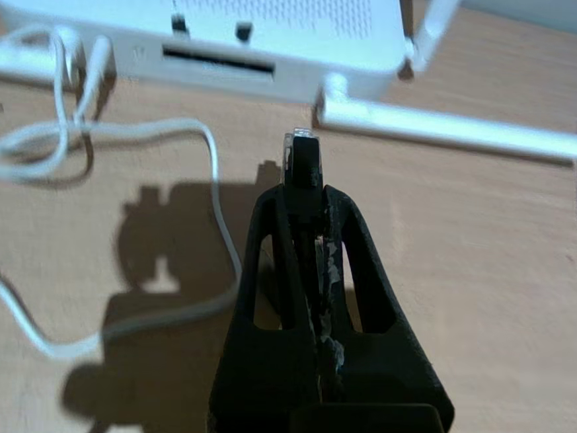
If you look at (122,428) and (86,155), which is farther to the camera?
(86,155)

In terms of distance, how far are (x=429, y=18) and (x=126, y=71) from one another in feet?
0.53

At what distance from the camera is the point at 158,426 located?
0.16 metres

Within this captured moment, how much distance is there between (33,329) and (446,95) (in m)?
0.26

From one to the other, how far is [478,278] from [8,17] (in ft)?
0.84

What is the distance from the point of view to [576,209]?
0.25 meters

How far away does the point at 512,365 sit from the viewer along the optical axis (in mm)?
206

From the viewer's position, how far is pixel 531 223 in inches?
9.62

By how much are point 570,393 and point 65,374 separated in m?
0.23

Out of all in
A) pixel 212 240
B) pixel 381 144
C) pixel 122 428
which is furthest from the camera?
pixel 381 144

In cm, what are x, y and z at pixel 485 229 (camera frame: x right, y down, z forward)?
(10.6, 0.7, 23.6)

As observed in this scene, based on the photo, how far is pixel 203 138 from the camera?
21.6cm

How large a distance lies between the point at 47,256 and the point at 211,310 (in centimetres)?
7.3

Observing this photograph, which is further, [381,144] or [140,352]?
[381,144]

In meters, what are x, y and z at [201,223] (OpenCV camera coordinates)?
(-0.041, 0.003, 0.197)

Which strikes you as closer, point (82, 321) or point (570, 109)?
point (82, 321)

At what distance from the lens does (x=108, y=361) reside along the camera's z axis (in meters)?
0.17

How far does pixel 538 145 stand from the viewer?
0.24m

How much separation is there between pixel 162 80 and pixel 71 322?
0.419 feet

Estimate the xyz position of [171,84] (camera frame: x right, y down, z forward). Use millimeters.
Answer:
(-62, -70, 225)

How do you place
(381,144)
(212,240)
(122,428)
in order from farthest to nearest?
1. (381,144)
2. (212,240)
3. (122,428)

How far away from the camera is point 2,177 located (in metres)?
0.18

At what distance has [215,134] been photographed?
0.22 metres
